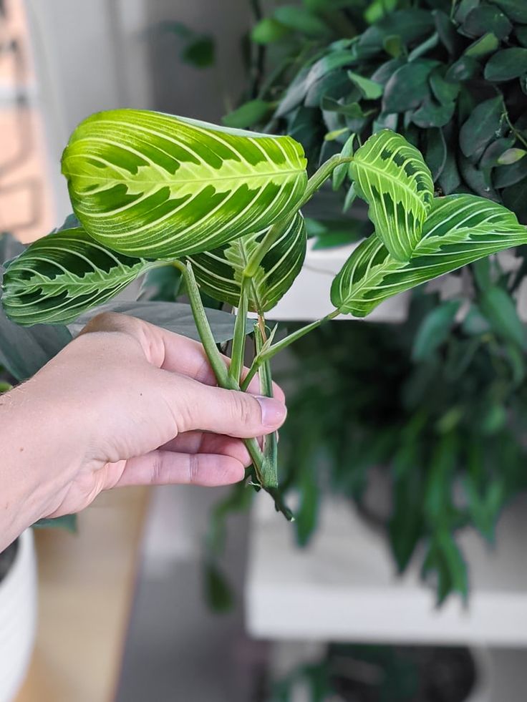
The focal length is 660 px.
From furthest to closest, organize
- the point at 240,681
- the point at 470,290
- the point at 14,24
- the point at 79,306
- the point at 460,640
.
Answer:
the point at 240,681 → the point at 460,640 → the point at 14,24 → the point at 470,290 → the point at 79,306

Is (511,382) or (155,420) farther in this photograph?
(511,382)

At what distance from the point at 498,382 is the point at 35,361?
482 mm

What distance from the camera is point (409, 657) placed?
100 cm

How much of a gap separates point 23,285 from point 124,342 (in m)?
0.05

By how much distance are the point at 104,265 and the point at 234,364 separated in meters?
0.08

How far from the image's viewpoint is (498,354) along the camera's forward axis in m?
0.64

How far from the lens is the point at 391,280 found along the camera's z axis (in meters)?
0.28

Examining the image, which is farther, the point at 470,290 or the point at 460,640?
the point at 460,640

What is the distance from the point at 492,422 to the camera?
648 mm

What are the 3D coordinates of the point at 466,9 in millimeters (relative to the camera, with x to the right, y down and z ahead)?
(104, -174, 338)

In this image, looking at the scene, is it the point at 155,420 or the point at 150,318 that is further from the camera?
the point at 150,318

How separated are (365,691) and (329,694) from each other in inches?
2.6

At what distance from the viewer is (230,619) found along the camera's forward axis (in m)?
1.15

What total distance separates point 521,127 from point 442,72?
6 centimetres

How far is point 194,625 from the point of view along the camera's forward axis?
3.79 ft

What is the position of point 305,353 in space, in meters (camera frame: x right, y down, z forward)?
(0.05, 0.00, 0.74)

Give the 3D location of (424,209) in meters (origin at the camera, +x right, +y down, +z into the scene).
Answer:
(0.06, -0.05, 0.24)

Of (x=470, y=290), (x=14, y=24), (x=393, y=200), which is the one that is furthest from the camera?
(x=14, y=24)

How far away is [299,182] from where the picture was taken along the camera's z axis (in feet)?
0.71

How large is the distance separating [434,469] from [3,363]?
1.63 ft

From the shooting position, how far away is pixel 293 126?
1.25ft

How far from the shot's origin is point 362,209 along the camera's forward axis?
40cm
